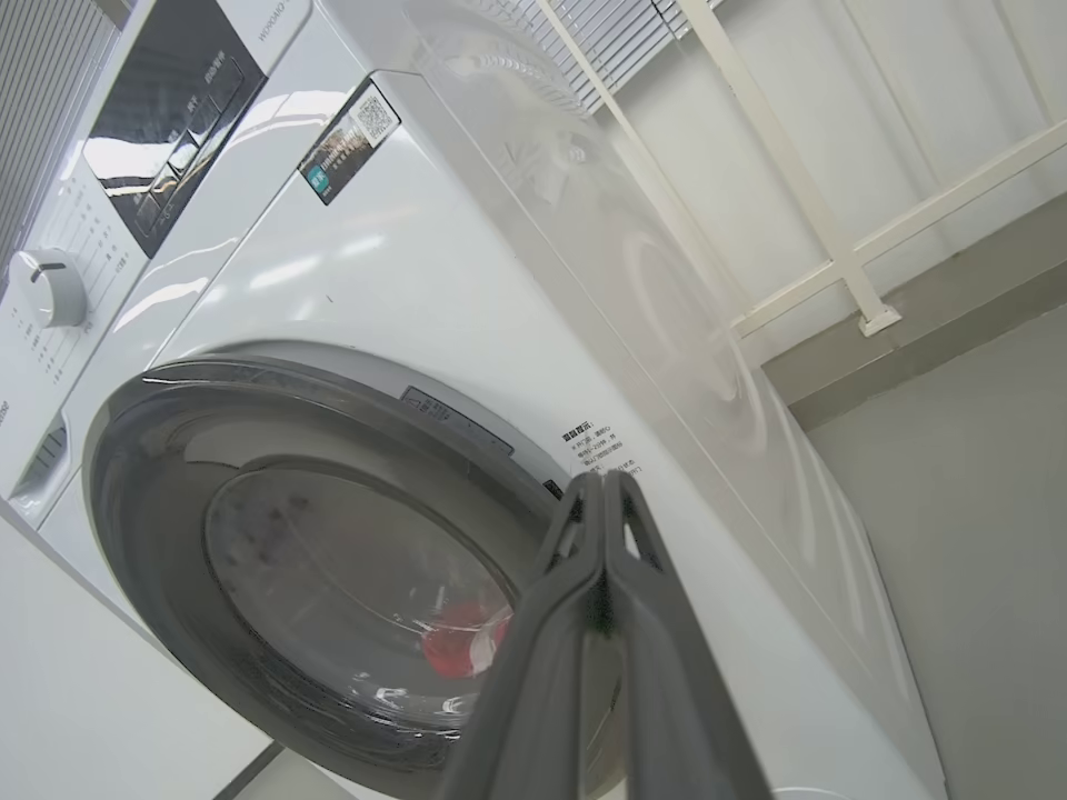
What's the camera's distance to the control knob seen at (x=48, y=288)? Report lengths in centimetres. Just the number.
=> 36
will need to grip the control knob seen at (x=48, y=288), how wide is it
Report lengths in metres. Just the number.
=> 0.04
